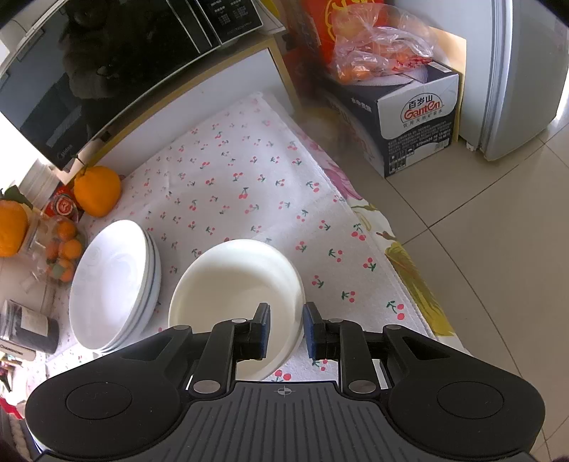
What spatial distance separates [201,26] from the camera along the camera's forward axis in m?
0.28

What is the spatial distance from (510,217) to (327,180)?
0.52 metres

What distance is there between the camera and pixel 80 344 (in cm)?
23.0

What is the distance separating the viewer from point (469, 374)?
5.2cm

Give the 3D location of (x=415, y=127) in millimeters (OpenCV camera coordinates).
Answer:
(288, -260, 495)

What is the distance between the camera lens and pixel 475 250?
1.510 ft

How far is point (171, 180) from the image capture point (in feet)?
1.23

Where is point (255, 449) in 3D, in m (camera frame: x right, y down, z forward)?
(-0.005, 0.038, 0.038)

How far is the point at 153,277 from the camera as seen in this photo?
0.25m

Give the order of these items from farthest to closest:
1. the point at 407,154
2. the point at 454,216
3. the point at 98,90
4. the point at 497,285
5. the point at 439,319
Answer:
the point at 407,154 → the point at 454,216 → the point at 497,285 → the point at 98,90 → the point at 439,319

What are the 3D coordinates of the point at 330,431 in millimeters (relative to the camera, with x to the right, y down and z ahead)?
(9, 37, 42)

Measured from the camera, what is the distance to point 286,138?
1.058ft

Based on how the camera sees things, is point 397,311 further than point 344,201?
No

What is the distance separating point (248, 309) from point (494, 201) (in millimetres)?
622

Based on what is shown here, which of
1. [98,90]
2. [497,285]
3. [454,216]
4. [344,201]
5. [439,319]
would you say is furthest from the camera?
[454,216]

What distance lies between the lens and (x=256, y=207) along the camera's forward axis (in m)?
0.29

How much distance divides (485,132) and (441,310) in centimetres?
54.4

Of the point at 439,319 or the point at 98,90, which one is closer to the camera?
the point at 439,319

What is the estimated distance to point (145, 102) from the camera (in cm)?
40.1

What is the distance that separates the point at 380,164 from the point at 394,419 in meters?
0.62

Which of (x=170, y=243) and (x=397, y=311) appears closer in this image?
(x=397, y=311)

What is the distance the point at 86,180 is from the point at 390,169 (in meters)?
0.64

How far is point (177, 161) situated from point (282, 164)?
0.20 meters
